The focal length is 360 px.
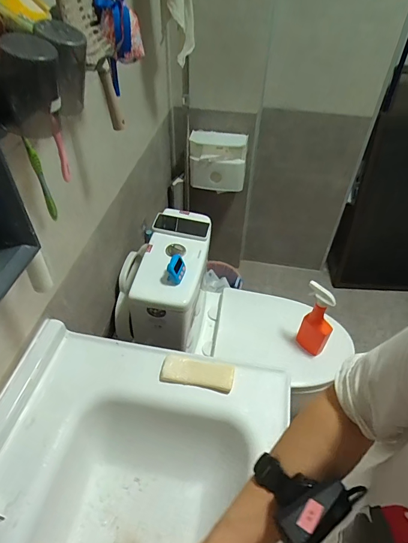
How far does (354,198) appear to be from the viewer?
1.800 meters

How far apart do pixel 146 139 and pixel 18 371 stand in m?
0.812

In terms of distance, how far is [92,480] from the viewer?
67.2 centimetres

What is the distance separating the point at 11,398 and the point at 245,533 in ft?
1.690

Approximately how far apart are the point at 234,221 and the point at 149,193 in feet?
2.309

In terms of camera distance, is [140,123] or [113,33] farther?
[140,123]

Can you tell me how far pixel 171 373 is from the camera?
0.688 m

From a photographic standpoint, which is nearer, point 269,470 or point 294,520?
point 294,520

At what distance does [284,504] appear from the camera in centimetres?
32.3

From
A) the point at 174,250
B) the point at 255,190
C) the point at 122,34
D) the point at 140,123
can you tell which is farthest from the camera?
the point at 255,190

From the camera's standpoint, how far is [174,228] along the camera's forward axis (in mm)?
1086

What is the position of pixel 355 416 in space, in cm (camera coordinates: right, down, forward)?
(14.5, 14.0, 34.5)

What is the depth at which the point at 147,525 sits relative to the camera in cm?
63.9

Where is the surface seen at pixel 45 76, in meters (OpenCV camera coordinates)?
(-0.187, -0.230, 0.424)

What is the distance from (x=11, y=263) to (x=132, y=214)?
0.736 meters

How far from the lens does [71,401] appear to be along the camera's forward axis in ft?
2.182

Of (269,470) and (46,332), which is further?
(46,332)

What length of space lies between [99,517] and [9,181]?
1.965 feet

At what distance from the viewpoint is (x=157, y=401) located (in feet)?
2.196

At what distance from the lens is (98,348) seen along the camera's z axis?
72.3 centimetres

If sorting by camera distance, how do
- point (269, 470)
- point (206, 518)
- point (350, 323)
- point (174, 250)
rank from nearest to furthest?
point (269, 470) → point (206, 518) → point (174, 250) → point (350, 323)

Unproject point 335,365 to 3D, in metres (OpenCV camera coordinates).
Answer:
(0.409, 0.294, 1.119)

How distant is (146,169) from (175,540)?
1.001 m
